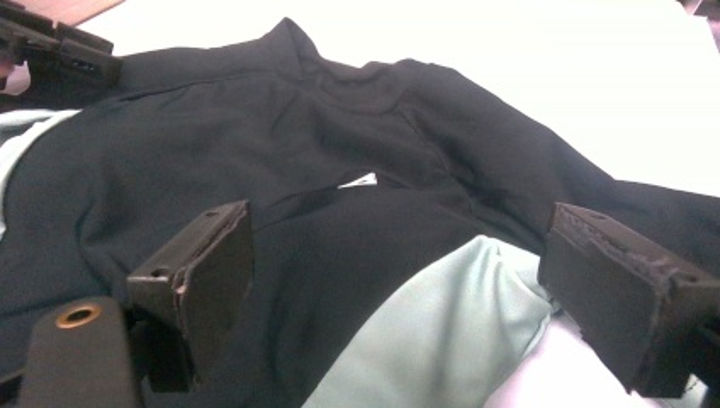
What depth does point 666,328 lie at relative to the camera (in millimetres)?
63

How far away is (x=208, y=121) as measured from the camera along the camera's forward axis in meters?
0.255

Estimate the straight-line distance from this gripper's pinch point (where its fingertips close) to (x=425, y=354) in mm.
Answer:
57

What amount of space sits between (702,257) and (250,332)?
0.688ft

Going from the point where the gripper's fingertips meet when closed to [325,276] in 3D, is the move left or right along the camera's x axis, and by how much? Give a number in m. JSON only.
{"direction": "left", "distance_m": 0.024}

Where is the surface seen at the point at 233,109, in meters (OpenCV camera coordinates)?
(-0.090, -0.069, 0.265)

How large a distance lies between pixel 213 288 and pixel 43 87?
0.291 meters

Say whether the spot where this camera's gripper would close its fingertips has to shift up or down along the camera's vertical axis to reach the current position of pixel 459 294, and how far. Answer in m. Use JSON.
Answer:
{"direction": "down", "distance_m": 0.029}

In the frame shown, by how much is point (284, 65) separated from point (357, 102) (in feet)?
0.262

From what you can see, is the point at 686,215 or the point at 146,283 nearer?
the point at 146,283

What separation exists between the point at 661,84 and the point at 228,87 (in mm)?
329

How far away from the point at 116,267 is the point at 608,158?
11.50 inches

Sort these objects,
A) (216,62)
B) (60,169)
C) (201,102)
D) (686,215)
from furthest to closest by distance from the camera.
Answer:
(216,62)
(201,102)
(60,169)
(686,215)

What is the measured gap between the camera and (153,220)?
0.205 m

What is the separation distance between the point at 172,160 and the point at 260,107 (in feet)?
0.236

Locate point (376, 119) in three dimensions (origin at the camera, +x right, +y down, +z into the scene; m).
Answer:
(0.012, -0.060, 0.257)

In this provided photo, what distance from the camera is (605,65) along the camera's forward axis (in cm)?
29.6

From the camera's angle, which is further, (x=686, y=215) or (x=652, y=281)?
(x=686, y=215)

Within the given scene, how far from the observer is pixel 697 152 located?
0.759ft

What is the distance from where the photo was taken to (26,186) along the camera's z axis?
216 mm

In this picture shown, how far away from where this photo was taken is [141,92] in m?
0.272

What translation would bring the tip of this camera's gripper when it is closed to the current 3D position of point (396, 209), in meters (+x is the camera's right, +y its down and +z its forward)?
(0.010, -0.006, 0.069)

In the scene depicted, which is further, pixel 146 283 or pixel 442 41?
pixel 442 41

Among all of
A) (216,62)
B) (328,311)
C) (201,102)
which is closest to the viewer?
(328,311)

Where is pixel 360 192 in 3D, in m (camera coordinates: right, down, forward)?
(0.001, -0.006, 0.194)

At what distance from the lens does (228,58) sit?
0.310 metres

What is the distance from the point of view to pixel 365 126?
0.247m
